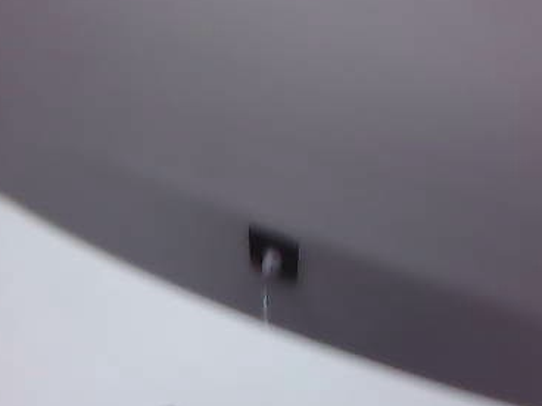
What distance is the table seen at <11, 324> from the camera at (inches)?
23.8 inches
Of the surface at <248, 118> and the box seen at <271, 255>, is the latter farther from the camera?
yes
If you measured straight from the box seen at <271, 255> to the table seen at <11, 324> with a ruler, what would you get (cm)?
53.6 centimeters
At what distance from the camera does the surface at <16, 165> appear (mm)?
1296 millimeters
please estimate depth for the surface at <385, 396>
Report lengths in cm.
55.0 centimeters
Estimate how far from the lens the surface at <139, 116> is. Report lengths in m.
1.040 meters
